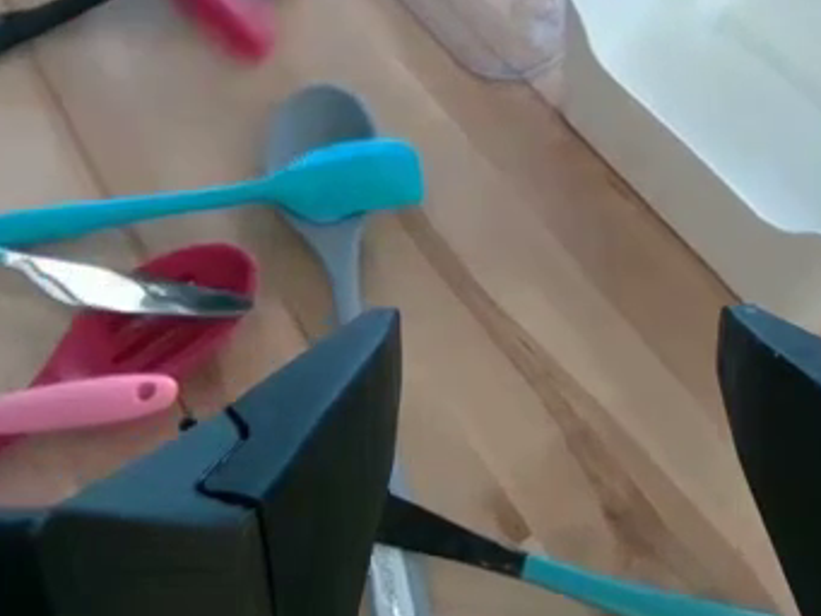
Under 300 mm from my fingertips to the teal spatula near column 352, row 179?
yes
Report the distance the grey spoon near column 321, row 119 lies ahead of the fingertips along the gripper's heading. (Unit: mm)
~270 mm
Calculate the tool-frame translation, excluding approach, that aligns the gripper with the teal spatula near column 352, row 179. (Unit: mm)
76 mm to the left and 52 mm down
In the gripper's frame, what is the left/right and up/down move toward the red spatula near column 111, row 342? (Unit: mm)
165 mm to the left and 102 mm down
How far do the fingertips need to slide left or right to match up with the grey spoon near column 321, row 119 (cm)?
9.6 cm to the left
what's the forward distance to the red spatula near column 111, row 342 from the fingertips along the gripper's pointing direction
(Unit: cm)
~17.6 cm
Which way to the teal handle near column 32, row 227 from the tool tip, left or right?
left
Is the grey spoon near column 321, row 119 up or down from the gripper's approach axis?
down
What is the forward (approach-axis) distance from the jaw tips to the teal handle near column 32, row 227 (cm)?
~22.0 cm
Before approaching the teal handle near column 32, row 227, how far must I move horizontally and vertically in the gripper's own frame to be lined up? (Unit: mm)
215 mm to the left and 70 mm down
